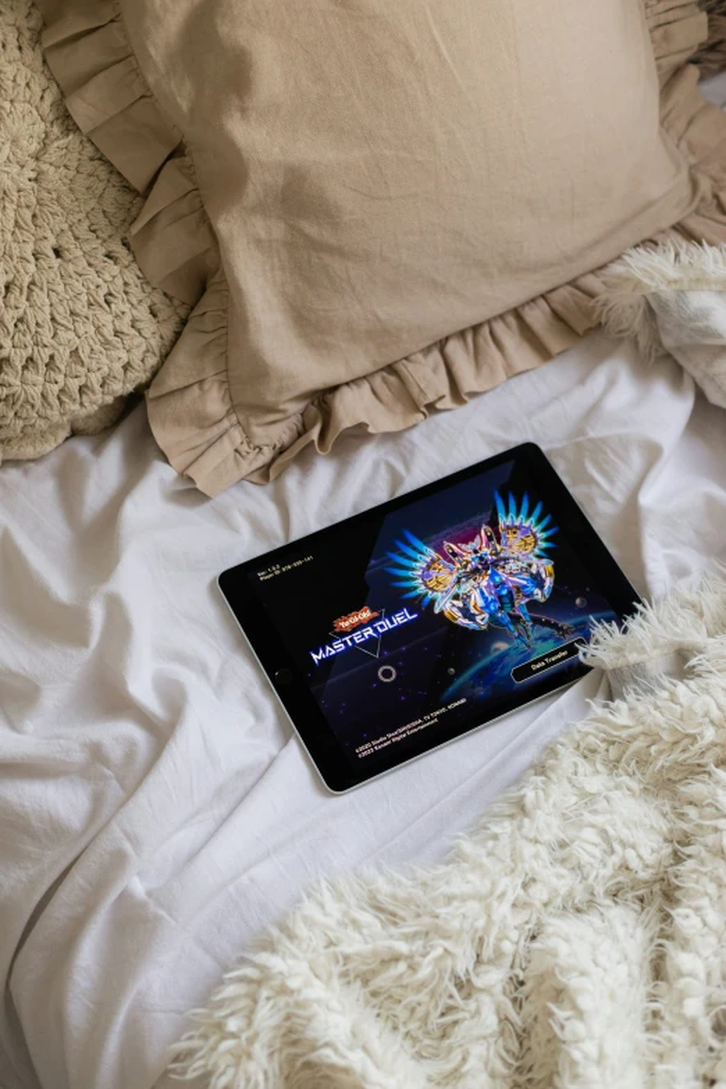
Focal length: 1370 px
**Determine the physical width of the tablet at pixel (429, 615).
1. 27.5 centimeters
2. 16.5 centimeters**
2

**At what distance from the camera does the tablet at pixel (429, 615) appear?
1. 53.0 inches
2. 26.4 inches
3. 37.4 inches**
3

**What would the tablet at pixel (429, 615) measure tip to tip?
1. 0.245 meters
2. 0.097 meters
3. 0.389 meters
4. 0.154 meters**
1

